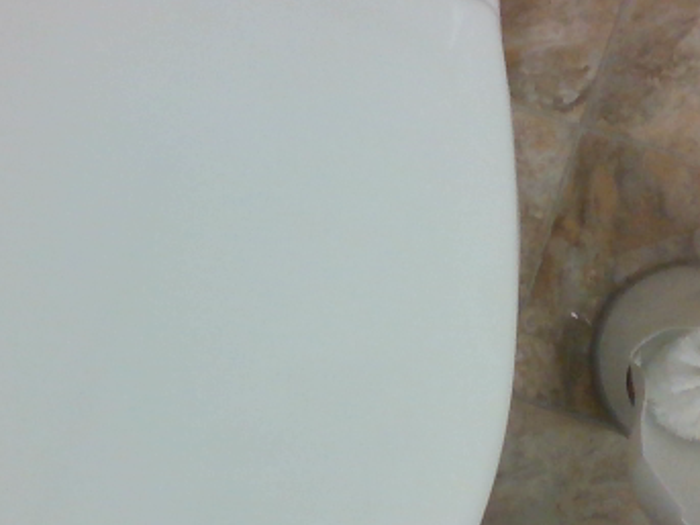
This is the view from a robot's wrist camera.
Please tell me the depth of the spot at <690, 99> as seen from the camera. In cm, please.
Maybe 72.9 centimetres.
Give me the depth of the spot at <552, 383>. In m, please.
Approximately 0.709 metres.
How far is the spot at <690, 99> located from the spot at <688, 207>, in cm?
Straight line: 6.2 centimetres.
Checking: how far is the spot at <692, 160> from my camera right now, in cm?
The spot at <692, 160> sits about 72.5 centimetres away.
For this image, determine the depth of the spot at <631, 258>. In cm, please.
Roughly 71.8 centimetres from the viewpoint.
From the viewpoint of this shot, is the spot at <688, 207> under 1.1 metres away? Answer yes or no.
yes
